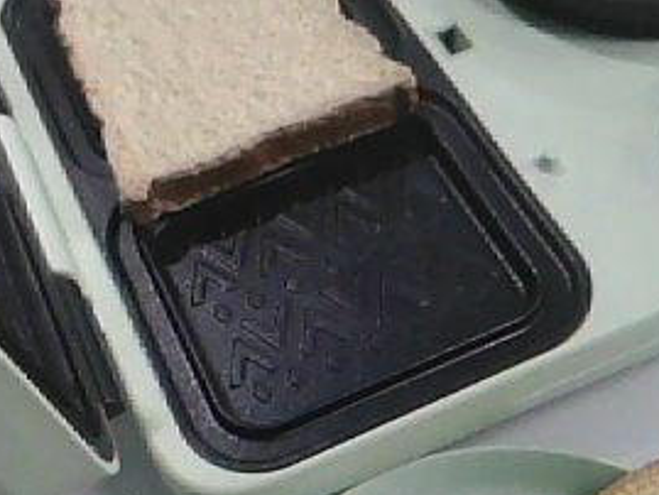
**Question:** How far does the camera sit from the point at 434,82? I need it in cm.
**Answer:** 42.9 cm.

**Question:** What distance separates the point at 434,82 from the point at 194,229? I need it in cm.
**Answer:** 10.1 cm.

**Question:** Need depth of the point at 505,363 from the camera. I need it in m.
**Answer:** 0.359 m.

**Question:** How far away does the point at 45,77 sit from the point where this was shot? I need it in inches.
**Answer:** 17.7 in.

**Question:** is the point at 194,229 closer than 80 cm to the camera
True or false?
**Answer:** True.

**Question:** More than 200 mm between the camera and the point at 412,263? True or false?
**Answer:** True.

